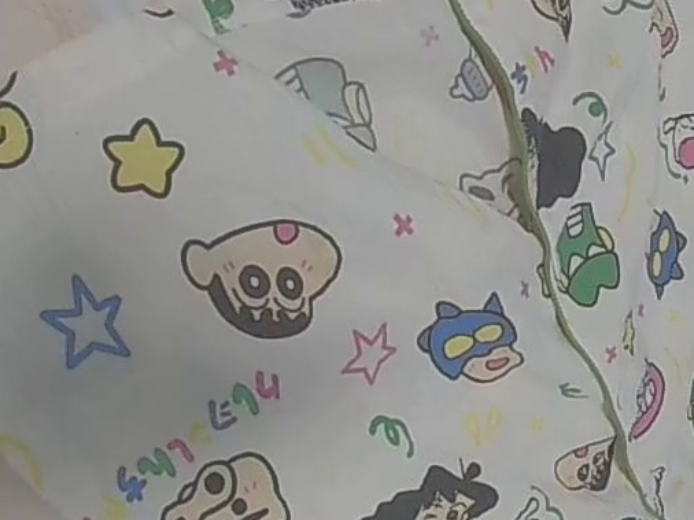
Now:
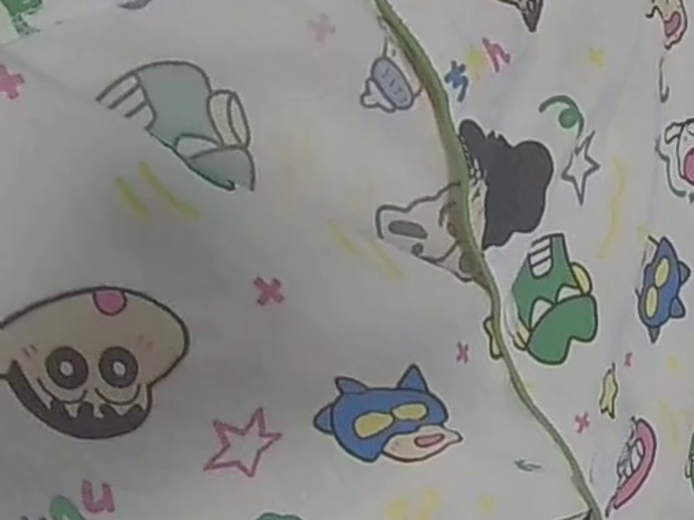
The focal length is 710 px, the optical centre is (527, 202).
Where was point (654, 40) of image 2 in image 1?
[655, 50]
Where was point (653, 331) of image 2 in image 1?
[659, 288]
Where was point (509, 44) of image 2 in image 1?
[553, 51]
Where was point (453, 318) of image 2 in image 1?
[519, 261]
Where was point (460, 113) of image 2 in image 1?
[521, 102]
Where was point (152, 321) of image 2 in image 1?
[315, 248]
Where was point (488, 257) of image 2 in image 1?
[541, 215]
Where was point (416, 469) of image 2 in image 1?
[485, 389]
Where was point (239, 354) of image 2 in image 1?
[372, 278]
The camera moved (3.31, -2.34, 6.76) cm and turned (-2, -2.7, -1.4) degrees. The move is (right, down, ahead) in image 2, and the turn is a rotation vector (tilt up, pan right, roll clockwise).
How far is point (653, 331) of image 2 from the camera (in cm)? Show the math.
Same point in image 1: (659, 288)
Lens distortion: small
With the camera's turn undone = (659, 288) rotated by (2, 2.7, 1.4) degrees = (692, 267)
Parallax in y = 267 - 331 = -64 px
Pixels from centre = 267 - 202 = 65 px
Depth = (focal length * move down - pixels from centre * move ahead) / parallax = (710 * (-2.34) - 65 * 6.76) / (-64) = (-1661.4 - 439.4) / (-64) = -2100.8 / (-64) = 32.8 cm
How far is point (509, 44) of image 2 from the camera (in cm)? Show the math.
Same point in image 1: (553, 51)
Lens distortion: small
With the camera's turn undone = (553, 51) rotated by (2, 2.7, 1.4) degrees = (591, 25)
Parallax in x = 591 - 509 = 82 px
Pixels from centre = 591 - 527 = 64 px
Depth = (focal length * move right - pixels from centre * move ahead) / parallax = (710 * 3.31 - 64 * 6.76) / 82 = (2350.1 - 432.64) / 82 = 1917.46 / 82 = 23.4 cm
